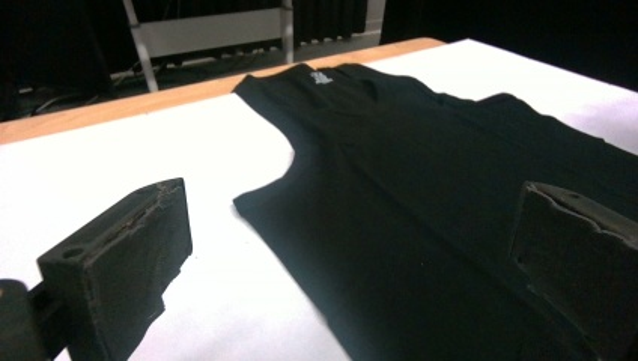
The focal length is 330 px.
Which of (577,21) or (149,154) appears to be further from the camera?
(577,21)

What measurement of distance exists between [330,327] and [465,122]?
0.283m

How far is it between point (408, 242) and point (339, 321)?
0.079 meters

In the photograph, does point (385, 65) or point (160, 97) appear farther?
point (385, 65)

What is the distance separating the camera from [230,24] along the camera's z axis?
166.3 centimetres

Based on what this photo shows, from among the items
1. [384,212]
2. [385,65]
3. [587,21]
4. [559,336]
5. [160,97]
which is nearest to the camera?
[559,336]

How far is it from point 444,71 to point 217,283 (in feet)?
1.501

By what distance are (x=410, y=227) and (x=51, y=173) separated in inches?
12.08

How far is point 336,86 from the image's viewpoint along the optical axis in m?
0.429

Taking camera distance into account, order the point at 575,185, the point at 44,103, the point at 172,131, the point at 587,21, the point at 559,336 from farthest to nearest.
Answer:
1. the point at 44,103
2. the point at 587,21
3. the point at 172,131
4. the point at 575,185
5. the point at 559,336

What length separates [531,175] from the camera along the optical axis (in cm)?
30.6

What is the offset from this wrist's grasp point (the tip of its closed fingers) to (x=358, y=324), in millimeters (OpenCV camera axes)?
(14, 76, 76)

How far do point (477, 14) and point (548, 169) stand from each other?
77.3 centimetres

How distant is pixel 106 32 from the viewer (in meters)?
1.715

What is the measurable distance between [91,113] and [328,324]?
1.279 ft

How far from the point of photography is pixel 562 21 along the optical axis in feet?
2.261

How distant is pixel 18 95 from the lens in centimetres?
159.3

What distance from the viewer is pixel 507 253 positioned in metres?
0.234

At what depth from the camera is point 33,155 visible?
0.987 ft

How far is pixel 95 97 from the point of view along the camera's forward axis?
1648mm

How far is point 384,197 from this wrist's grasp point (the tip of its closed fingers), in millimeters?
163

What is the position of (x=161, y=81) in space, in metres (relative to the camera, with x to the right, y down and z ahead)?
(-0.914, -0.576, 1.887)

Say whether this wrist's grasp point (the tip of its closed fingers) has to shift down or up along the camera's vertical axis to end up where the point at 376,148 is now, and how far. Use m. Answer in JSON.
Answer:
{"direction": "up", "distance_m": 0.040}

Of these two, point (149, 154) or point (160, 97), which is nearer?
point (149, 154)

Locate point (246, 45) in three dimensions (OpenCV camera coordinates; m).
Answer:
(-0.489, -0.904, 2.177)

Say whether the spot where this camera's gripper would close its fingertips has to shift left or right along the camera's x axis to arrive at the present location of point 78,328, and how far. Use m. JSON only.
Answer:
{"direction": "left", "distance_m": 0.052}

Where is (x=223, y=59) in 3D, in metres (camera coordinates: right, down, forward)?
(-0.643, -0.817, 2.185)
